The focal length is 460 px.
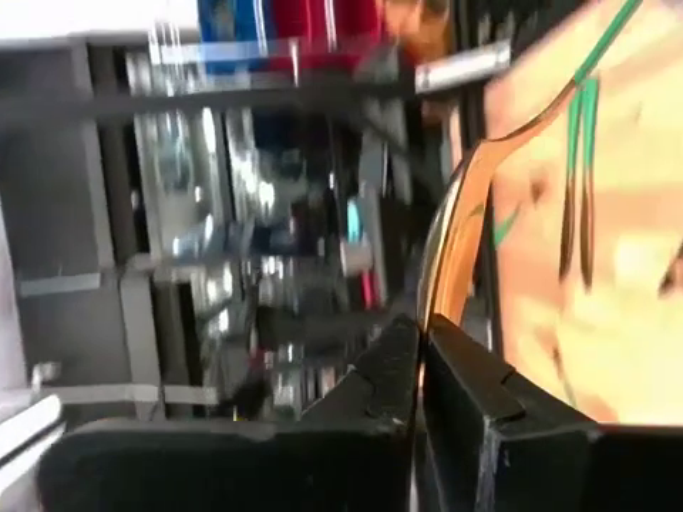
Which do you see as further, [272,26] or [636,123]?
[272,26]

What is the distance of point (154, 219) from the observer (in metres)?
3.272

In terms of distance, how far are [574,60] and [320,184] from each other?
275.7 cm

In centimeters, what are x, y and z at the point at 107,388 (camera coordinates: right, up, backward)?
(-161.2, -92.2, -327.4)

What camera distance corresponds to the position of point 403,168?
3.592ft

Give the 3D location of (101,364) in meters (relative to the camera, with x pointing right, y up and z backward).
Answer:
(-1.649, -0.753, -3.274)

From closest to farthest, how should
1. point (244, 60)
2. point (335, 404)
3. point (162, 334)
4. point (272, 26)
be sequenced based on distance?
point (335, 404)
point (272, 26)
point (244, 60)
point (162, 334)

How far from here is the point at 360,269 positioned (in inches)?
45.97

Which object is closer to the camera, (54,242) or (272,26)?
(272,26)

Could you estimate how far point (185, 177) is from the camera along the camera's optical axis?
3251 millimetres

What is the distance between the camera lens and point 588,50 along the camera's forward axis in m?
0.455

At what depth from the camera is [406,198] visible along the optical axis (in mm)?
1108

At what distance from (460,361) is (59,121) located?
0.774m

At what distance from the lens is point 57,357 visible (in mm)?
3277

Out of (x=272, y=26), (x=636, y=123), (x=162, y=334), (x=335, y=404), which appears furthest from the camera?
(x=162, y=334)

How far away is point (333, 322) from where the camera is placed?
75.1 cm

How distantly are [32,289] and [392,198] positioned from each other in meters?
3.110

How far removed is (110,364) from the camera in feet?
10.729

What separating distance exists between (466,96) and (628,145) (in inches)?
14.88

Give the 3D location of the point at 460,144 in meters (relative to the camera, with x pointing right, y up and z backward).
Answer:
(0.222, 0.208, -0.845)

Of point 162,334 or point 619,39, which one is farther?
point 162,334

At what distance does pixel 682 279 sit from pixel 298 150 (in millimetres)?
2979

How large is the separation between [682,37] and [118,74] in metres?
3.351
